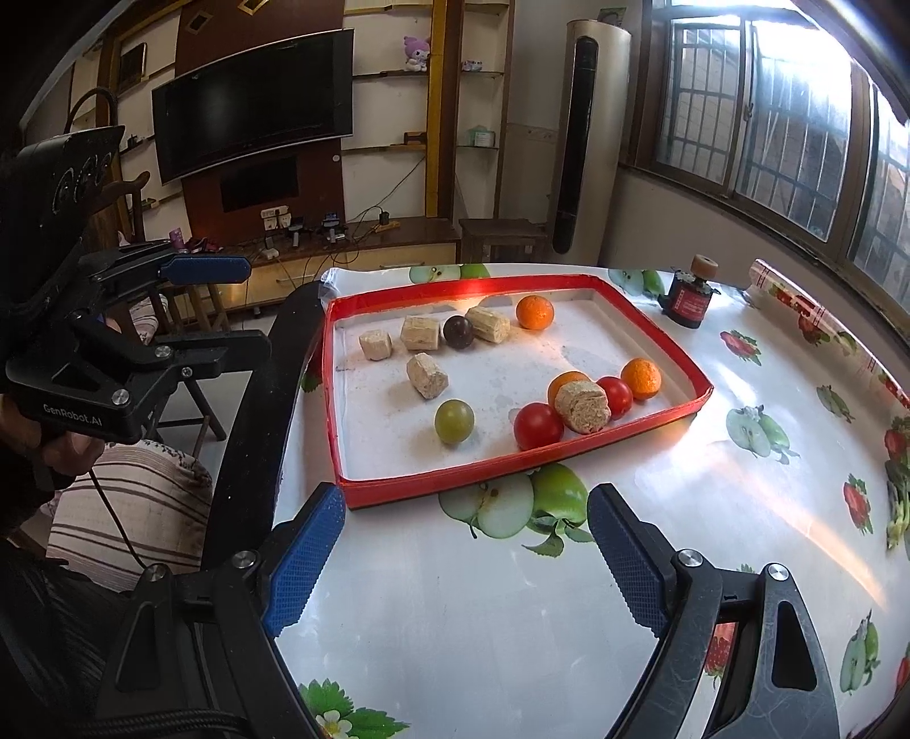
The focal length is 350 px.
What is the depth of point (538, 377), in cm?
28.2
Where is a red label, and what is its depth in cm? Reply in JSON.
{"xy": [690, 306], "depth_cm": 36.0}
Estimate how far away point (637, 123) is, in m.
1.390
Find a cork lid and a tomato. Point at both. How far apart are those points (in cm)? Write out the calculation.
Cork lid: pixel (703, 268), depth ≈ 32.9 cm
Tomato: pixel (538, 424), depth ≈ 21.3 cm
Difference in the image plane ≈ 29.3 cm
Depth difference = 32.9 - 21.3 = 11.6 cm
Distance = √(difference in the image plane² + depth difference²) = √(29.3² + 11.6²) = 31.5 cm
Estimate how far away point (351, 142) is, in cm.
156.4
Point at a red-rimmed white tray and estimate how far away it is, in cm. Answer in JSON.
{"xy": [387, 450], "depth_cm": 22.2}
